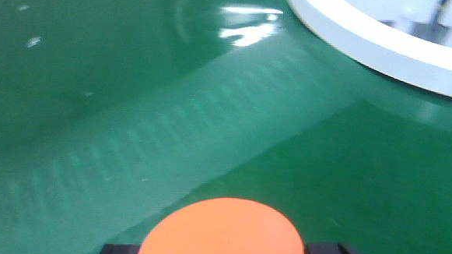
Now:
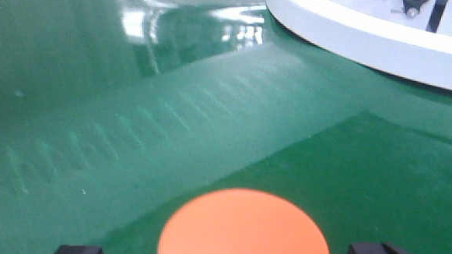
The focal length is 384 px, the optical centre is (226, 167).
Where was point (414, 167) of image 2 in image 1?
[372, 159]
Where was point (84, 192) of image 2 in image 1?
[144, 180]
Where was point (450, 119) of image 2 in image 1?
[414, 114]
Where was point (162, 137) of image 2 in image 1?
[192, 134]
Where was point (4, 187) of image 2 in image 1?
[93, 176]
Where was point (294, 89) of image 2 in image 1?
[295, 84]
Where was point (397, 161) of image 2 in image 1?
[361, 154]
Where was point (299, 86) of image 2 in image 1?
[300, 81]
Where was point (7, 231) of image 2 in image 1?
[101, 207]
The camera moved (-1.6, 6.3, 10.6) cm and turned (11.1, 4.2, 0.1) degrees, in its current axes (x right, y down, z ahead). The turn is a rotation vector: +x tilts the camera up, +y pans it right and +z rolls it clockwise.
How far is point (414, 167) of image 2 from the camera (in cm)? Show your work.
In image 1: (372, 159)
Lens distortion: small
Without the rotation = (372, 159) rotated by (-11.1, -4.2, -0.1) degrees = (342, 233)
Parallax in x = 342 - 414 = -72 px
Pixels from centre = 342 - 226 = 116 px
Depth = (focal length · move right - pixels from centre · move ahead) / parallax = (384 · (-1.6) - 116 · 10.6) / (-72) = (-614.4 - 1229.6) / (-72) = -1844 / (-72) = 25.6 cm
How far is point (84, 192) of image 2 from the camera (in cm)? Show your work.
In image 1: (144, 180)
Lens distortion: small
Without the rotation = (144, 180) rotated by (-11.1, -4.2, -0.1) degrees = (111, 257)
Parallax in y = 257 - 192 = 65 px
Pixels from centre = 257 - 167 = 90 px
Depth = (focal length · move down - pixels from centre · move ahead) / parallax = (384 · 6.3 - 90 · 10.6) / 65 = (2419.2 - 954) / 65 = 1465.2 / 65 = 22.5 cm
